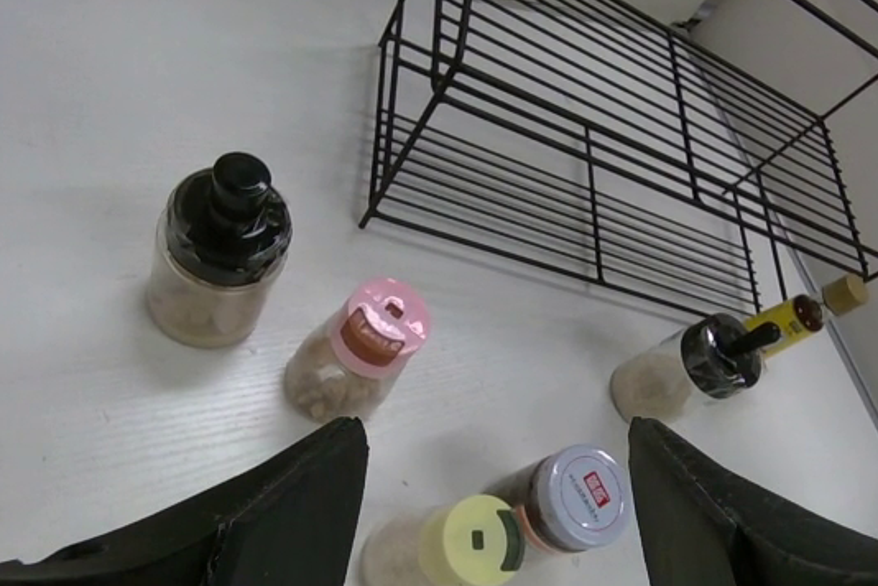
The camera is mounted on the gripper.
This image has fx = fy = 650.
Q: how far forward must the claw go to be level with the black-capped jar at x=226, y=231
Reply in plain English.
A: Ignoring sideways offset, the black-capped jar at x=226, y=231 is ahead of the fingertips along the tool axis by 162 mm.
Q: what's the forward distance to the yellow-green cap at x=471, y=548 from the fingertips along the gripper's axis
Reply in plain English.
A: Measured along the approach axis, the fingertips are short of the yellow-green cap at x=471, y=548 by 47 mm.
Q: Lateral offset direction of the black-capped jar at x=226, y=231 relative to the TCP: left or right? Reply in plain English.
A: The side of the gripper that the black-capped jar at x=226, y=231 is on is the left.
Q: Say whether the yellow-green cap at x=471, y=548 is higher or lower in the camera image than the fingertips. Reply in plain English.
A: In the camera image, the yellow-green cap at x=471, y=548 appears lower than the fingertips.
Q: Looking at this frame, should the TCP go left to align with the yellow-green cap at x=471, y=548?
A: Yep.
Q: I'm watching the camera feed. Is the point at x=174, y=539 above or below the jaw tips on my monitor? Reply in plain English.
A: In the shot, the point at x=174, y=539 is below the jaw tips.
